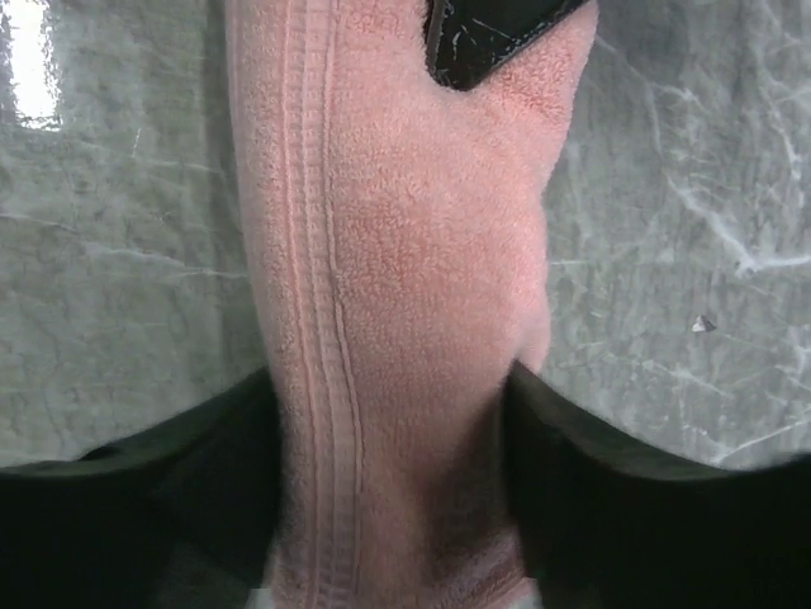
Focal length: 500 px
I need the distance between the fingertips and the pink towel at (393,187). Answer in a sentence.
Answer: Distance from the claw tips to the pink towel at (393,187) is estimated at 2.2 inches.
